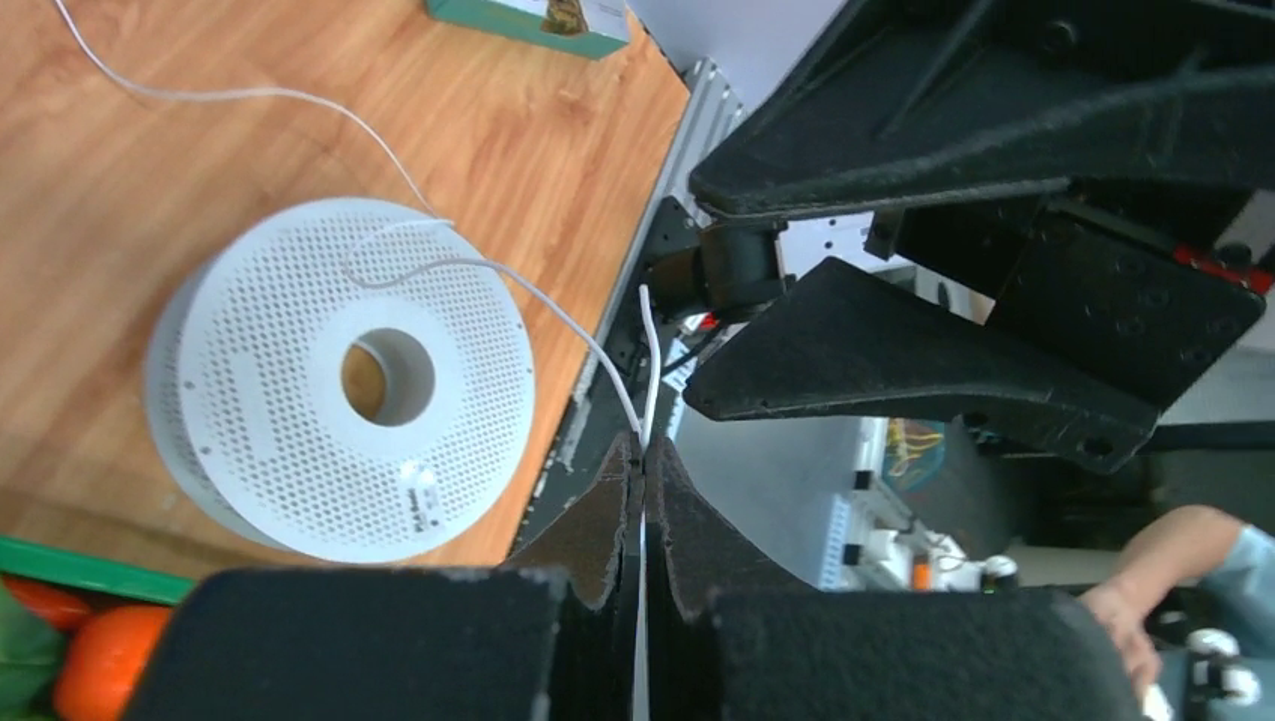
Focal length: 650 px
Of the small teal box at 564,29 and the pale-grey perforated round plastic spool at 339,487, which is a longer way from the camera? The small teal box
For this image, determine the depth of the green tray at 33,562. Approx. 25 cm
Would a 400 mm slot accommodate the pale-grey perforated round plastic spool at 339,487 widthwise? Yes
